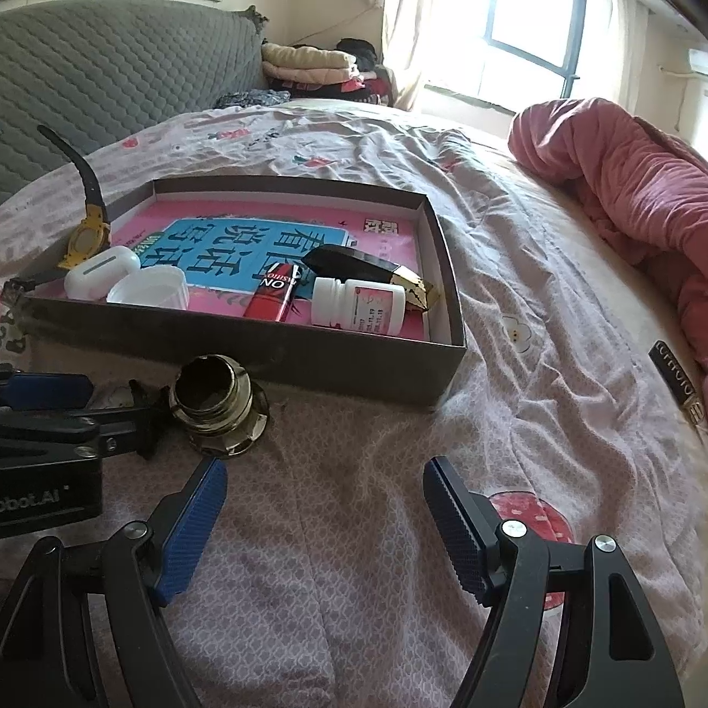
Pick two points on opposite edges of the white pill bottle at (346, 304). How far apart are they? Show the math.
Actual span ≈ 4.6 cm
Endpoints: (312, 300), (404, 311)
Apparent span = √((404 − 312)² + (311 − 300)²) = 93 px
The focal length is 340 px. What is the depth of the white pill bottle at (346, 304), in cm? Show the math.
Depth = focal length × actual span ÷ apparent span = 340 × 4.6 ÷ 93 = 16.8 cm
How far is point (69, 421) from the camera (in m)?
0.086
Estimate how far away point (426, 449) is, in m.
0.143
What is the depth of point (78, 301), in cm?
14.4
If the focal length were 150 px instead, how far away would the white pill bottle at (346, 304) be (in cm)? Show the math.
Depth = focal length × actual span ÷ apparent span = 150 × 4.6 ÷ 93 = 7.4 cm
